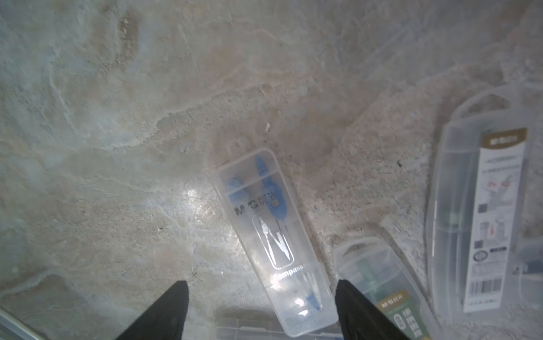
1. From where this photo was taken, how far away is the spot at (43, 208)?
The depth is 0.131 m.
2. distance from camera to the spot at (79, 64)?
0.112 m from the camera.
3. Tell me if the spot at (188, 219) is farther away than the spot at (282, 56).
Yes
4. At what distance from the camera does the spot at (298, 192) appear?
The camera is 0.128 m from the spot at (298, 192).
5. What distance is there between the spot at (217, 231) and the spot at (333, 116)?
The distance is about 0.105 m.
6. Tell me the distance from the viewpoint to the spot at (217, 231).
Looks like 0.134 m.
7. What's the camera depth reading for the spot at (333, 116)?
The camera is 0.117 m from the spot at (333, 116).
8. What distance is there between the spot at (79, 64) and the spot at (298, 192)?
~0.151 m
